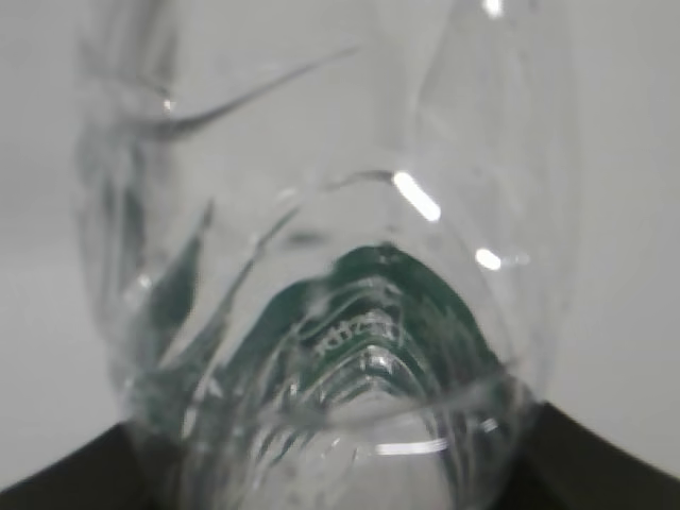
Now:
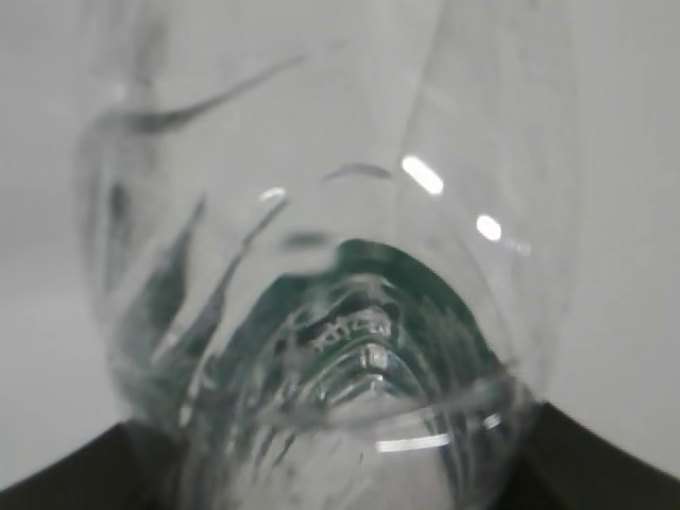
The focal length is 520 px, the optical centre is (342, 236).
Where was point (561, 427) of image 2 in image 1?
on the gripper
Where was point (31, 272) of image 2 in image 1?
[14, 243]
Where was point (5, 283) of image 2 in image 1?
out of view
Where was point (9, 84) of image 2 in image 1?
[8, 51]
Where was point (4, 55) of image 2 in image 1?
[6, 21]
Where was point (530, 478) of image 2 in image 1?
on the gripper
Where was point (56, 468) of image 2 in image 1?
on the gripper
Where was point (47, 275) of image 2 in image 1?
[30, 248]
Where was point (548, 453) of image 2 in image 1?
on the gripper
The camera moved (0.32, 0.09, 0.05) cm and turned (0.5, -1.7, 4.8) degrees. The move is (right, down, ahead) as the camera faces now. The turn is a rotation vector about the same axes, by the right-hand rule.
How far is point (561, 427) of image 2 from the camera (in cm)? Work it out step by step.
Same point in image 1: it moves with the camera, so can't triangulate
Estimated depth ≈ 7.9 cm
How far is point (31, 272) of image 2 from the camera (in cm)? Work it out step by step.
Same point in image 1: (14, 243)
Lens distortion: small
With the camera's turn undone = (14, 243) rotated by (-0.5, 1.7, -4.8) degrees = (37, 274)
Shift in x = 37 - 31 = 6 px, too small to triangulate
Estimated depth ≈ 26.8 cm
